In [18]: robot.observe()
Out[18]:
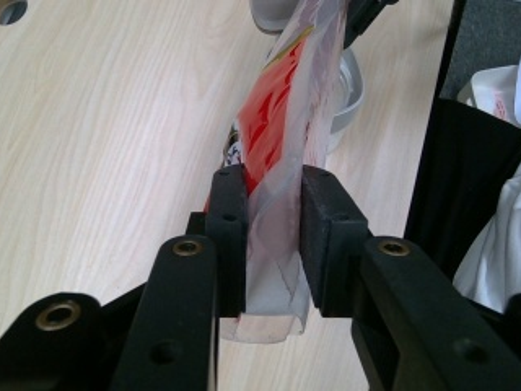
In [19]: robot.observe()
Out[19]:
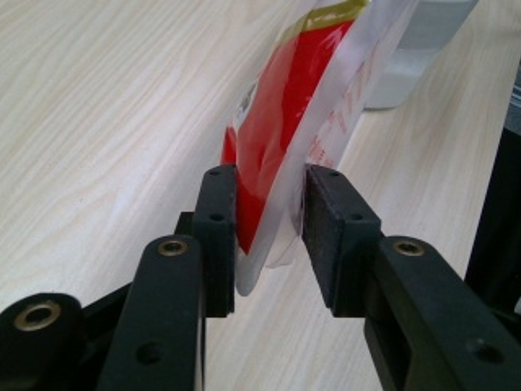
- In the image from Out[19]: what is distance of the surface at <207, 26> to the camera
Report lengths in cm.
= 32.1
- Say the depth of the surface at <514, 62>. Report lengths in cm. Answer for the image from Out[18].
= 107.8
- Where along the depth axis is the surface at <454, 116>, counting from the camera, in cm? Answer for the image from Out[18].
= 47.1
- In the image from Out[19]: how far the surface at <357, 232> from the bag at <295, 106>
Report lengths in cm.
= 4.1
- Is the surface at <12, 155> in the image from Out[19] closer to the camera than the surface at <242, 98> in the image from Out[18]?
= yes
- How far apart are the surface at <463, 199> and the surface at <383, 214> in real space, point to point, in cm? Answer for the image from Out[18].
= 13.5
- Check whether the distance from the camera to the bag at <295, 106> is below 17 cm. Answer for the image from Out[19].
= yes
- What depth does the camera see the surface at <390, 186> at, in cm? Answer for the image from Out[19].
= 26.9
